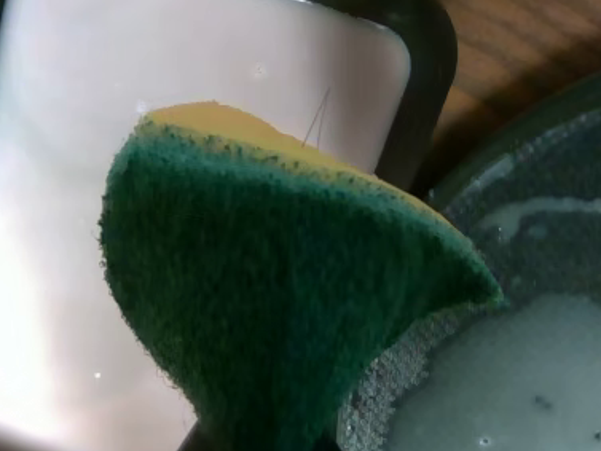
Q1. depth from camera for pixel (546,94)
In m, please. Roughly is fine. Tell me briefly.
A1. Depth: 0.23m.

Q2. Taking depth into account, what's the distance between pixel (198,295) and pixel (546,94) (m)? Roughly is fine. Tell me briefly.
A2. Approximately 0.20m.

Q3. How much further away from here is pixel (40,48) than pixel (198,295) (m)? Roughly is fine. Tell me briefly.
A3. Around 0.14m deeper.

Q4. As seen in the photo, which lies farther from the camera: pixel (426,265) or pixel (281,75)? Answer in a sentence.
A4. Pixel (281,75) sits farther back.

Q5. Could you estimate how far pixel (35,394) is from the camera (m)? Roughly is fine. Tell me briefly.
A5. Looks like 0.24m.

Q6. How far is pixel (426,265) located from pixel (40,48) (m)? Roughly is fine. Tell me briefly.
A6. 0.21m or so.

Q7. how far away is pixel (544,321) from the camera in this shot
In m, please. Roughly is fine. Tell me briefly.
A7. Roughly 0.24m from the viewpoint.

